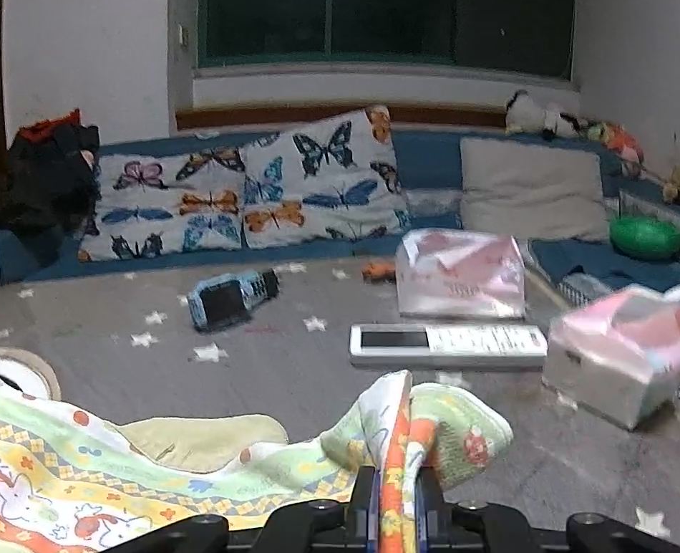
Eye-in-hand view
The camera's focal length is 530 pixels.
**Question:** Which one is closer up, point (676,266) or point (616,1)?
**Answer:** Point (676,266)

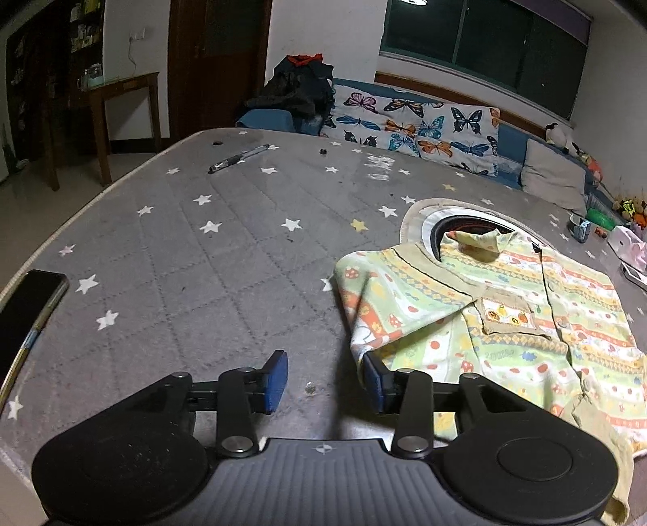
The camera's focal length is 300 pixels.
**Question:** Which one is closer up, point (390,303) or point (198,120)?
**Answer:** Point (390,303)

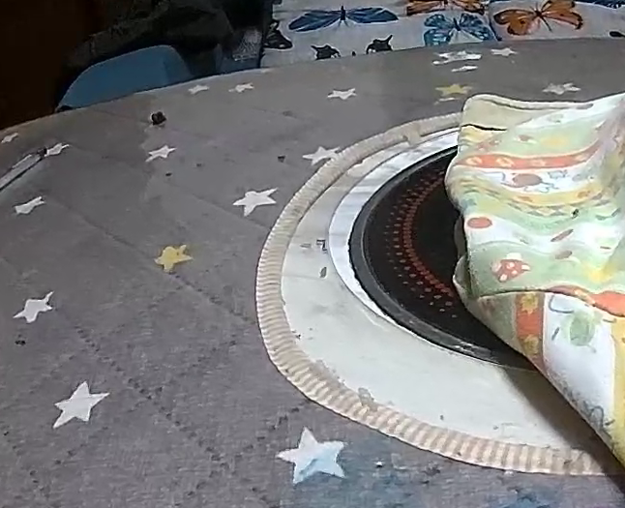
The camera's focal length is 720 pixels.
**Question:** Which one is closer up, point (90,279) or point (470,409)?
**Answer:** Point (470,409)

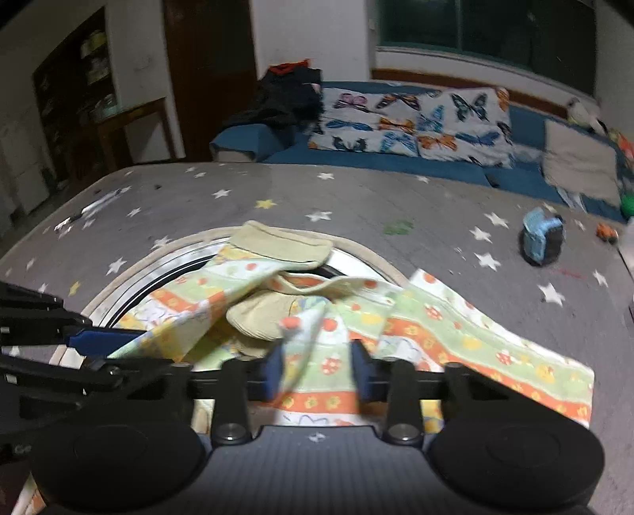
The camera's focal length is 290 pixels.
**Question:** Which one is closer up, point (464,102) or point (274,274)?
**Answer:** Point (274,274)

